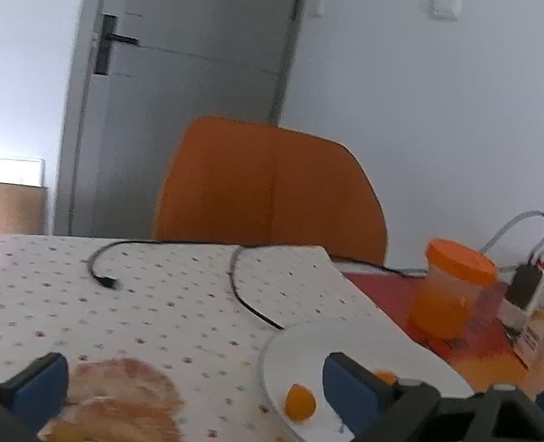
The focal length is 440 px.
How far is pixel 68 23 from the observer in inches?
54.57

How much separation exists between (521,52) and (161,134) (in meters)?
1.325

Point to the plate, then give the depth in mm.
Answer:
(350, 338), 411 mm

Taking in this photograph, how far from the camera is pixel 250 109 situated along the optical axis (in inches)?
71.75

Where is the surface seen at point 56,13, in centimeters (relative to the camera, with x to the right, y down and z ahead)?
(-75.9, -79.2, 135.3)

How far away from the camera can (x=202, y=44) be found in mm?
1629

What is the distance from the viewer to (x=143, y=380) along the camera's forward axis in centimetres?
29.7

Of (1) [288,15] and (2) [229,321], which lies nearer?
(2) [229,321]

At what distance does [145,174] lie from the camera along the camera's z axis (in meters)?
1.713

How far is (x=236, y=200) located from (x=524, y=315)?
54.5cm

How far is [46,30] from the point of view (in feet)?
4.453

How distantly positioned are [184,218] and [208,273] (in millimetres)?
211

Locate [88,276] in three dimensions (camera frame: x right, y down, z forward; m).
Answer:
(-0.197, 0.059, 0.441)

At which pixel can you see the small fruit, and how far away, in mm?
[300, 401], 301 mm

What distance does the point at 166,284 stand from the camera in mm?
471

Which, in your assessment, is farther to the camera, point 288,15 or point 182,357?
point 288,15

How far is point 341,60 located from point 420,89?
42.5 centimetres

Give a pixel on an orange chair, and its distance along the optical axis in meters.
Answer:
(271, 185), 0.856 meters

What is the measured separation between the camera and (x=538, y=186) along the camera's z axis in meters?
0.846

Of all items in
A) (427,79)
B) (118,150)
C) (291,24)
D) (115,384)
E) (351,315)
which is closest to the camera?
(115,384)
